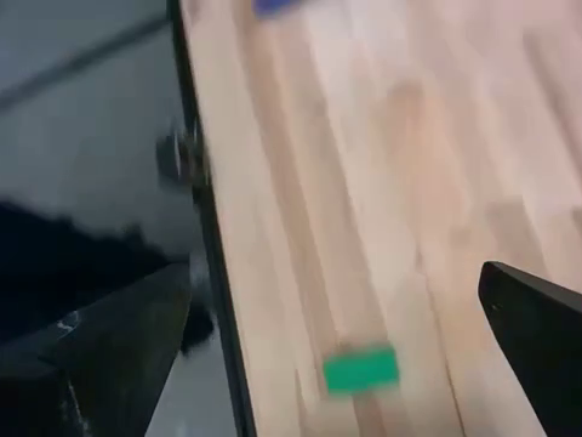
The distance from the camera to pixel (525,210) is 12.0 in.
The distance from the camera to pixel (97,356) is 2.6 in.
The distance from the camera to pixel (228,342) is 15.3 in.
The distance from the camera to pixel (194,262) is 16.7 in.
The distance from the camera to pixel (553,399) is 3.1 in.
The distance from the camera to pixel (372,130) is 14.4 in.
